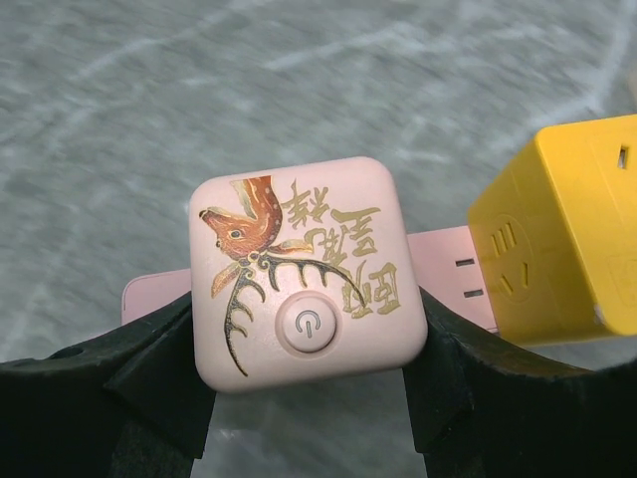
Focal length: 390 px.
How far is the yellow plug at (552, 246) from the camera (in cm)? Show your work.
Physical size ~ 6.3 cm
Edge pixels: (552, 126), (552, 342)
Size in the image = 342 - 126 = 216 px
Distance = focal length * physical size / size in the image = 390 * 6.3 / 216 = 11.4 cm
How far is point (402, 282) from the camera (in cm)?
9.6
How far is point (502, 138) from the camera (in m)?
0.200
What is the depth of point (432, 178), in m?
0.194
